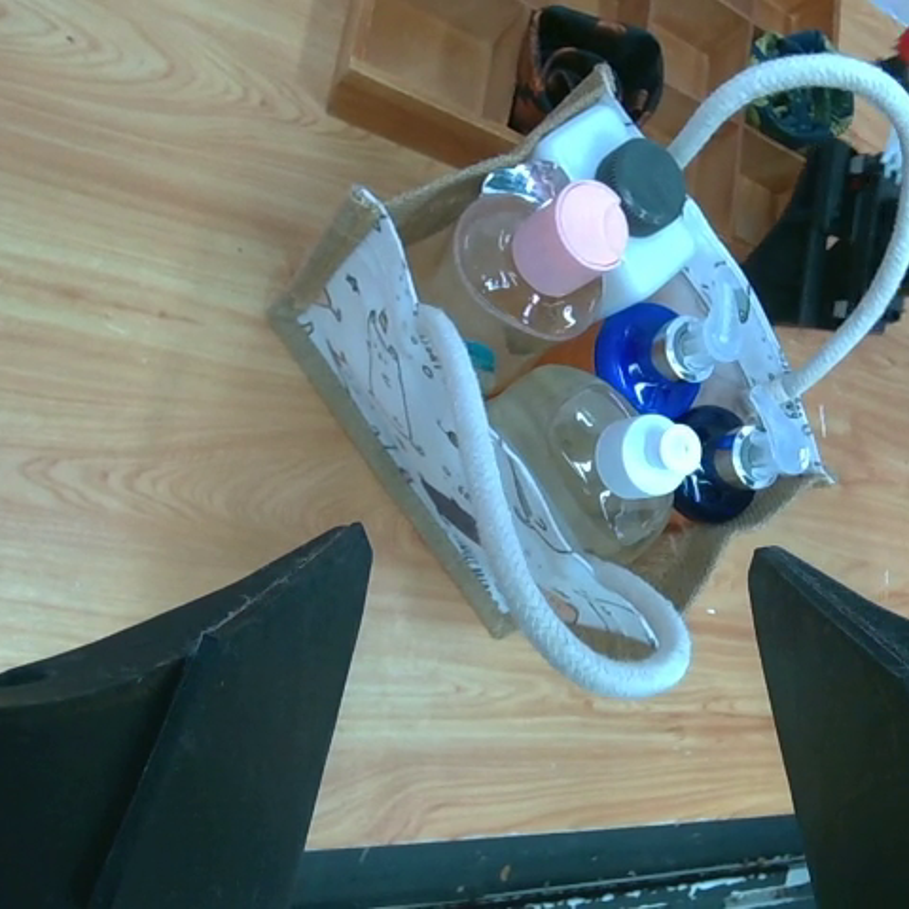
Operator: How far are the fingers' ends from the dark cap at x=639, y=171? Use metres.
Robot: 0.187 metres
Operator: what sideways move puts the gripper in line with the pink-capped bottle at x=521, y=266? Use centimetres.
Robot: Left: 1.6 centimetres
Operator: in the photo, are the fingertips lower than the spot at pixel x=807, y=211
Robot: Yes
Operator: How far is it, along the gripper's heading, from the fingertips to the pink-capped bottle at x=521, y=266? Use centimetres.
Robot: 13.3 centimetres
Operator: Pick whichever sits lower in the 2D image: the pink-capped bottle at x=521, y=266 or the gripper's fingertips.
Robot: The gripper's fingertips
